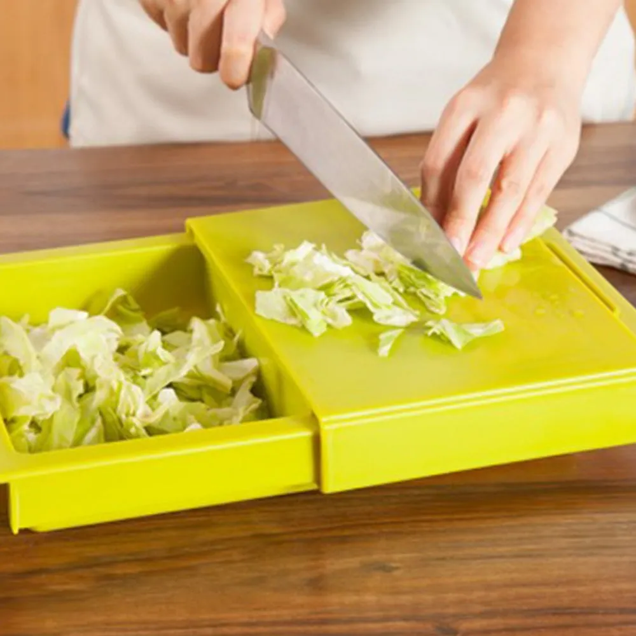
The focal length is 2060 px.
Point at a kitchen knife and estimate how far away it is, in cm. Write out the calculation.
Position in the image: (348, 166)
Endpoints: (253, 63), (474, 296)
Apparent size = sqrt((474 - 253)**2 + (296 - 63)**2) = 321 px
True size ~ 19.0 cm
Depth = focal length * true size / apparent size = 2060 * 19.0 / 321 = 121.9 cm
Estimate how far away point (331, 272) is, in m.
1.22
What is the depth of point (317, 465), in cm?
110.6
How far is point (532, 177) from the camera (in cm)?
126.5
